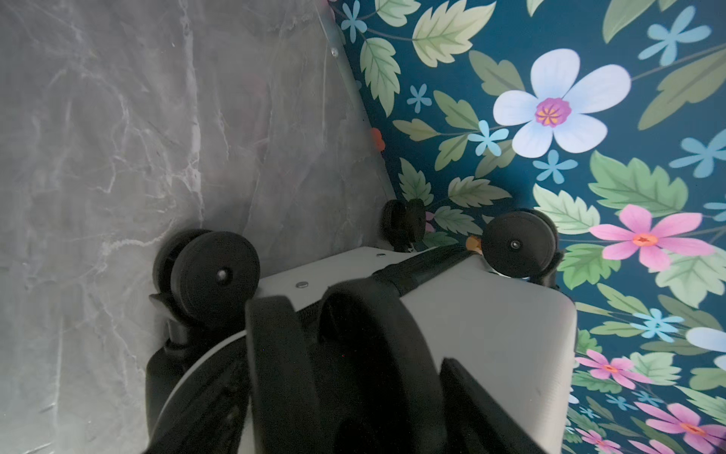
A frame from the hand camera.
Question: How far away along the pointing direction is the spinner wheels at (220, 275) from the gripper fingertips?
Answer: 82 mm

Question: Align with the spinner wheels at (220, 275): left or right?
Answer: Left

